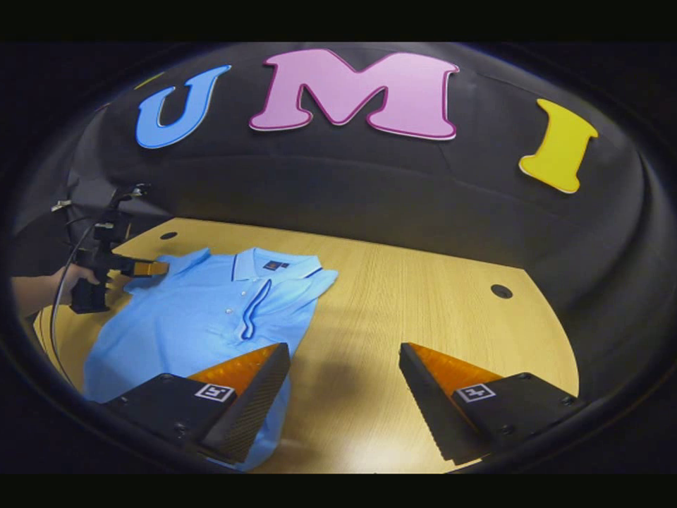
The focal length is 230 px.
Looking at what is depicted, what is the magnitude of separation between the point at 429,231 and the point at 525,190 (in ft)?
0.902

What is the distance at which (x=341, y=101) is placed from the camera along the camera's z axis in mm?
331

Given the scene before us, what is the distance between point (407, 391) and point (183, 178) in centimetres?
73.5

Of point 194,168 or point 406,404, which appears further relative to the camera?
point 194,168

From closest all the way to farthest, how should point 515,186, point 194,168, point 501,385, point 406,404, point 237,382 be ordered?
1. point 501,385
2. point 237,382
3. point 406,404
4. point 515,186
5. point 194,168

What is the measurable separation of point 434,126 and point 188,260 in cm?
55.3

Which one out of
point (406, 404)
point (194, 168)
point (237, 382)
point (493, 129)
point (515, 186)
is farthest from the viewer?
point (194, 168)

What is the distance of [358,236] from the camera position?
1.828ft

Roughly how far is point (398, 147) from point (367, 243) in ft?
0.919

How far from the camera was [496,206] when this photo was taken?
41.3 cm

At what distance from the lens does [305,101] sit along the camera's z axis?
341 mm

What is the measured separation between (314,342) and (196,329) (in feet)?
0.592

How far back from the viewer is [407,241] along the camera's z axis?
54.0 cm

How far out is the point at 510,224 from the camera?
0.432 m

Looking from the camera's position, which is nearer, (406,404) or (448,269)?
(406,404)

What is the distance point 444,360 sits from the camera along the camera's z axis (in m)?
0.105

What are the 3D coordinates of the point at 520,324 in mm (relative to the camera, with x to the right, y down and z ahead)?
(360, 157, 317)

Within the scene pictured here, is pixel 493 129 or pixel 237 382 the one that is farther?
pixel 493 129

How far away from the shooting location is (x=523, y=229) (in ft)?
1.406

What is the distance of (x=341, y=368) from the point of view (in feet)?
0.818

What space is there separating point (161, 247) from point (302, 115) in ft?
1.695

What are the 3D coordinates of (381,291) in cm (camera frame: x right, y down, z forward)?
(7.9, 7.8, 39.7)

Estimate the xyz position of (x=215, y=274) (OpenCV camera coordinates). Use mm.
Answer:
(-232, 43, 376)
